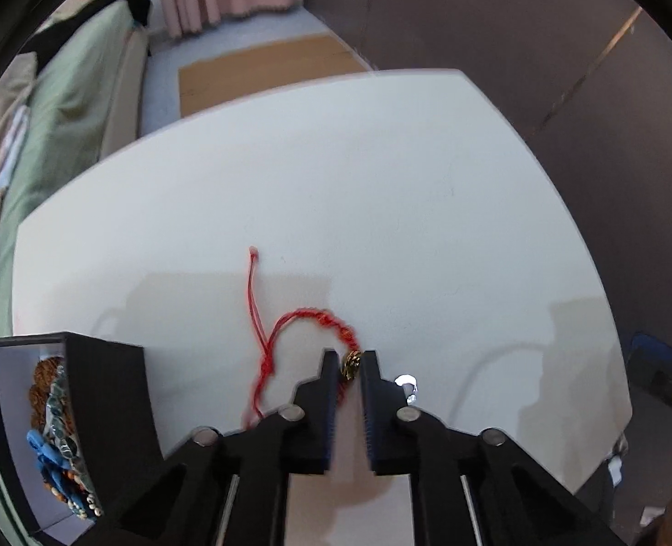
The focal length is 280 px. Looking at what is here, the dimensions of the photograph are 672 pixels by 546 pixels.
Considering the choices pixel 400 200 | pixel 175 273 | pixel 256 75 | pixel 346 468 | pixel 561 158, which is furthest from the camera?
pixel 256 75

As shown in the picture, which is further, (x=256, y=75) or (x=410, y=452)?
(x=256, y=75)

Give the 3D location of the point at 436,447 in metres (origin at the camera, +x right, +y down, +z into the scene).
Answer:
(0.026, 0.046, 0.060)

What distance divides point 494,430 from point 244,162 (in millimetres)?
175

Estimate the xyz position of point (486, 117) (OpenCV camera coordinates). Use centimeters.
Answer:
(12.2, -13.1, 18.4)

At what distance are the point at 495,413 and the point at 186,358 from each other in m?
0.162

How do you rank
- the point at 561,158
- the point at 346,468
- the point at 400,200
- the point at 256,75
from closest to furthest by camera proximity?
the point at 346,468
the point at 400,200
the point at 561,158
the point at 256,75

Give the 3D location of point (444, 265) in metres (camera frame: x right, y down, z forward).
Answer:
(0.058, -0.004, 0.143)

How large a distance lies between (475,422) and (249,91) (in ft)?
3.329

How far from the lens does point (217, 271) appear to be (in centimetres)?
13.2

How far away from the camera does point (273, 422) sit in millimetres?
73

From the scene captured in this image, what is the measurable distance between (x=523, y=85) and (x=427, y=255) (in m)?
0.568

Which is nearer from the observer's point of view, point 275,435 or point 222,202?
point 275,435

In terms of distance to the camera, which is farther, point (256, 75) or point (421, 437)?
point (256, 75)

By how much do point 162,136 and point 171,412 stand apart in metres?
0.176

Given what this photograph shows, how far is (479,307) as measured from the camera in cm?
13.8

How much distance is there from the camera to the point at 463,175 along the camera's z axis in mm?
163

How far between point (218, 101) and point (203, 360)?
0.935m

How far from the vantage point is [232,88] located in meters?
0.772

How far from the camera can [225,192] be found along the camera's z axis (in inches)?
5.73

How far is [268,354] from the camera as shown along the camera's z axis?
4.84 inches

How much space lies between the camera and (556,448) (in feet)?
0.366

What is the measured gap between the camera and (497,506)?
0.126 feet
